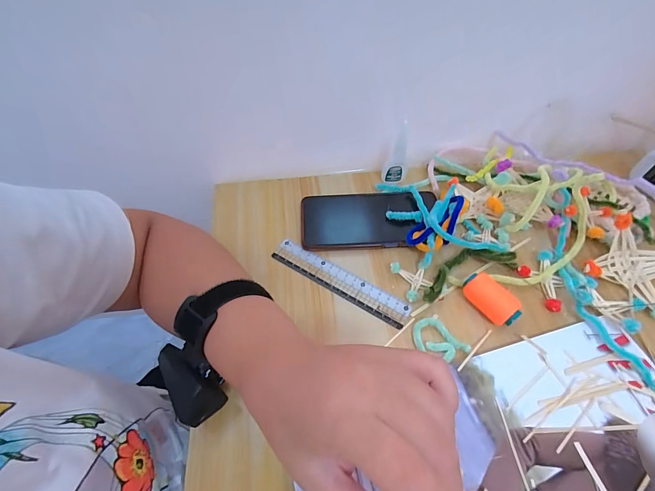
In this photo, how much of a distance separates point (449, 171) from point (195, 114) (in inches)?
13.94

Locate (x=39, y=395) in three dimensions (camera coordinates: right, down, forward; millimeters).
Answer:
(-167, 87, 191)

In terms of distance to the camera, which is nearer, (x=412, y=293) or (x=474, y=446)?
(x=474, y=446)

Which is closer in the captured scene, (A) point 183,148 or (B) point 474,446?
(B) point 474,446

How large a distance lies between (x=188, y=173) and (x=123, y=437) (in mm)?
451

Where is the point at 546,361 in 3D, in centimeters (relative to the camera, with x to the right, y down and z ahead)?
(19.6, 10.4, 29.5)

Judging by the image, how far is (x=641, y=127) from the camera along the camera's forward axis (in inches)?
17.31

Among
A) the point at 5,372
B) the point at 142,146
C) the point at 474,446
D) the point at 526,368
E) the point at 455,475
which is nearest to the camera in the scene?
the point at 455,475

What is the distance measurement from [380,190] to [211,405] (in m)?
0.294

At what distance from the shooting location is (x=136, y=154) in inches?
20.92

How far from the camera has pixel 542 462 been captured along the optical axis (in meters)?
0.253

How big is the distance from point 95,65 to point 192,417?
404mm

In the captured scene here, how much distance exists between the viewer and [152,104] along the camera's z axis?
0.439 m

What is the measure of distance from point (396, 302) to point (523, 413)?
0.450ft

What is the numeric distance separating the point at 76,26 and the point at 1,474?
394 millimetres

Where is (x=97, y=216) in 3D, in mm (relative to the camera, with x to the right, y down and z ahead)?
(-180, -23, 257)

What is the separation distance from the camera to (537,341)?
0.305 meters

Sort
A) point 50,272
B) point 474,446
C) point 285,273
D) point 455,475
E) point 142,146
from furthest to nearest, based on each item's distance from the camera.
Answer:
point 142,146 → point 285,273 → point 474,446 → point 50,272 → point 455,475

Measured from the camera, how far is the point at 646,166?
0.403m

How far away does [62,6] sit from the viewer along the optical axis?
31.9 cm

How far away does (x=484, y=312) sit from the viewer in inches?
12.40

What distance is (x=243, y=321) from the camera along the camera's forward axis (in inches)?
9.37
